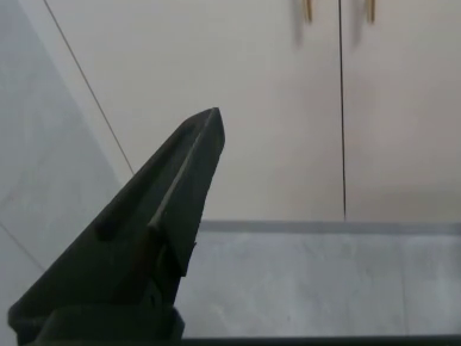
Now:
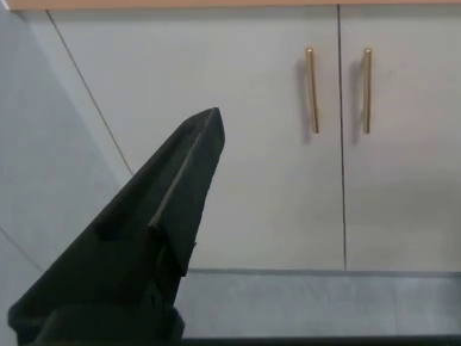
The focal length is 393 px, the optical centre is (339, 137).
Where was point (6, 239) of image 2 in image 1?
out of view
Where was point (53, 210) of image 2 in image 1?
out of view
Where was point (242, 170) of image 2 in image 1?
[223, 84]
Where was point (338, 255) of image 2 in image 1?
[338, 202]
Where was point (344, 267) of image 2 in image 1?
[344, 219]
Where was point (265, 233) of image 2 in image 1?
[253, 172]
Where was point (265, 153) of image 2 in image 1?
[249, 60]
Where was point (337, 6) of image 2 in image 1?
out of view
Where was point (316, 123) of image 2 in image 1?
[309, 7]
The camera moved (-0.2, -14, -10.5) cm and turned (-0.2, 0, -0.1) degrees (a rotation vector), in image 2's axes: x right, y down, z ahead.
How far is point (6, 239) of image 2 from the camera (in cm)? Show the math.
In image 1: out of view, so can't triangulate
Depth ≈ 50.2 cm
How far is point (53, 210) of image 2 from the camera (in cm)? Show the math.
In image 1: out of view, so can't triangulate
Depth ≈ 57.5 cm
